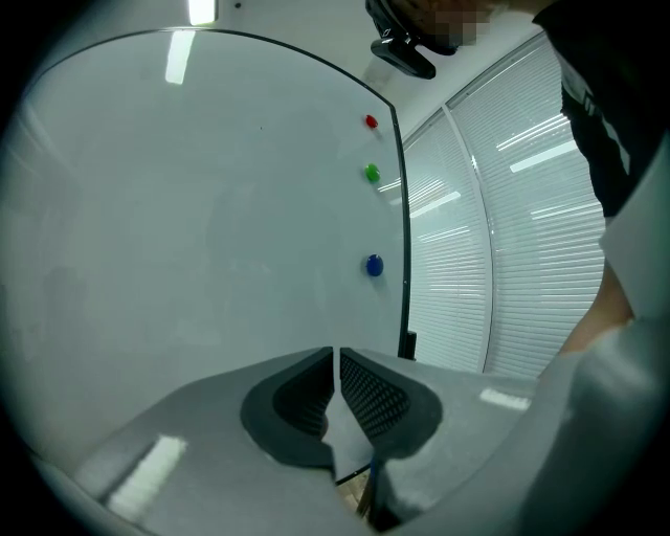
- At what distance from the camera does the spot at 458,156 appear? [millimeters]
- Approximately 639mm.
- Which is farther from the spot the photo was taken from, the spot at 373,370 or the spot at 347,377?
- The spot at 347,377.
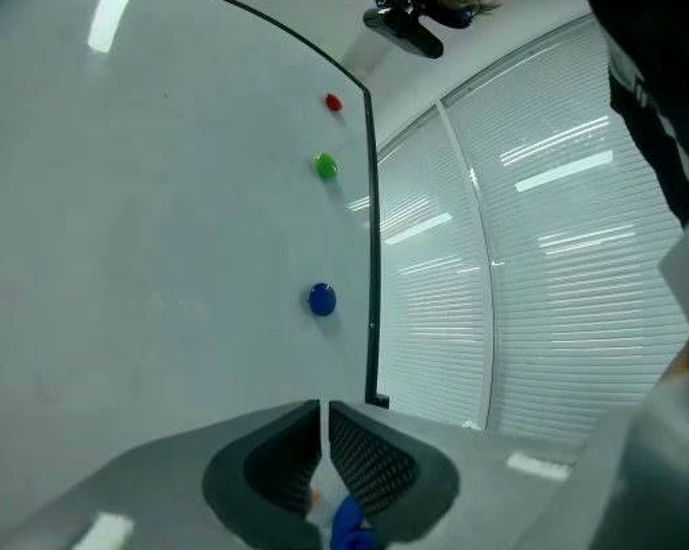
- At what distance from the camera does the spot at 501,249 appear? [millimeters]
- Approximately 610mm.
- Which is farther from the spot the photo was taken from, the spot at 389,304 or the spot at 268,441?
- The spot at 389,304.
